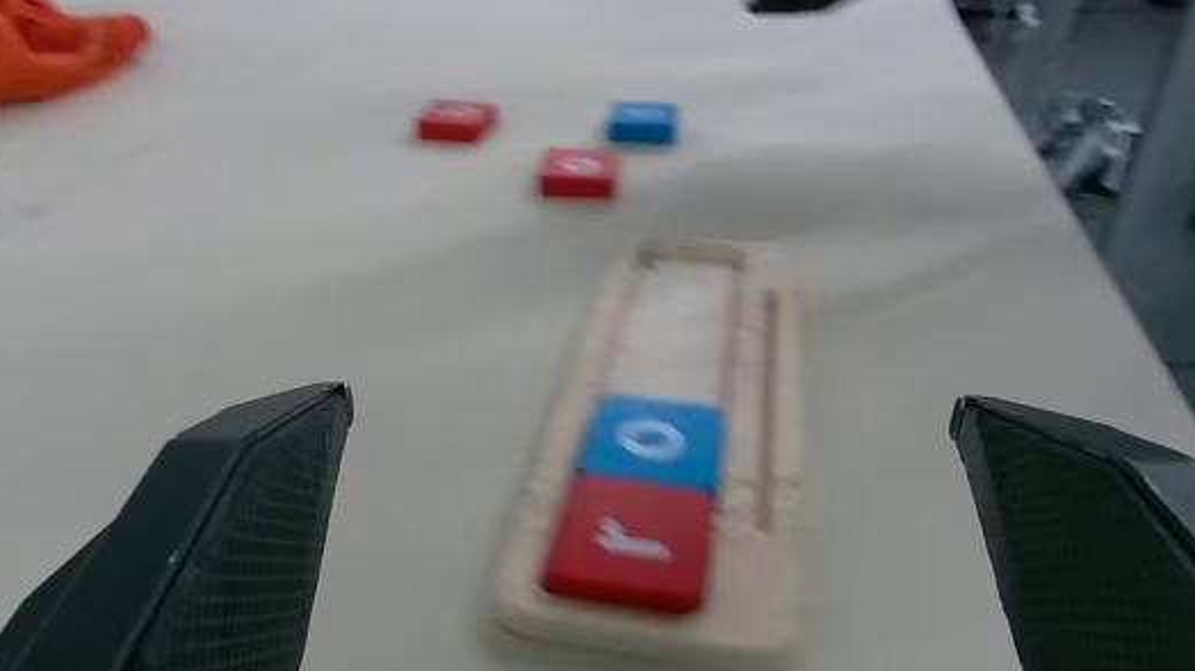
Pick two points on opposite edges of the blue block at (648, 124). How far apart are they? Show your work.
Actual span ≈ 2.8 cm
Edge pixels: (610, 124), (676, 124)
Span in the image = 676 - 610 = 66 px
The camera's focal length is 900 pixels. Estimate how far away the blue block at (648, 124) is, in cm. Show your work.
Distance from the camera = focal length * actual span / span in the image = 900 * 2.8 / 66 = 38.2 cm
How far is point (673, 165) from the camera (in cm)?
35.5
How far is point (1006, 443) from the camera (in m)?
0.091
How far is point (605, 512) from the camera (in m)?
0.170
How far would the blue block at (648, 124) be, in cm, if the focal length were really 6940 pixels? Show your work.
Distance from the camera = focal length * actual span / span in the image = 6940 * 2.8 / 66 = 294.4 cm
